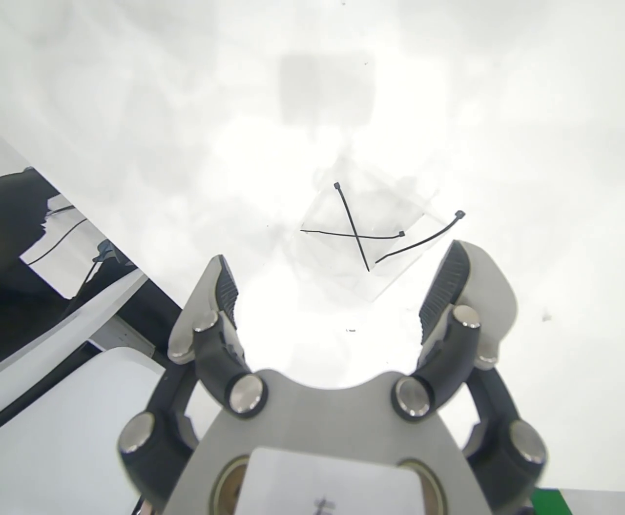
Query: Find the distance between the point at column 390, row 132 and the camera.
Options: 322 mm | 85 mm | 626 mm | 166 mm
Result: 166 mm
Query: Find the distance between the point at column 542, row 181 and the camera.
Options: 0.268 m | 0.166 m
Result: 0.166 m
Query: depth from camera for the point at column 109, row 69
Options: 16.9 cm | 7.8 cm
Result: 16.9 cm
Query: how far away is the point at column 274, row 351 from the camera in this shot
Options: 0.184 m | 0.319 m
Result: 0.319 m
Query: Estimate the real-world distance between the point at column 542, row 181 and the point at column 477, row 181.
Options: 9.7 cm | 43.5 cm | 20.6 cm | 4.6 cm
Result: 4.6 cm
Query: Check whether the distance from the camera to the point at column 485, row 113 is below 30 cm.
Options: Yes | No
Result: Yes
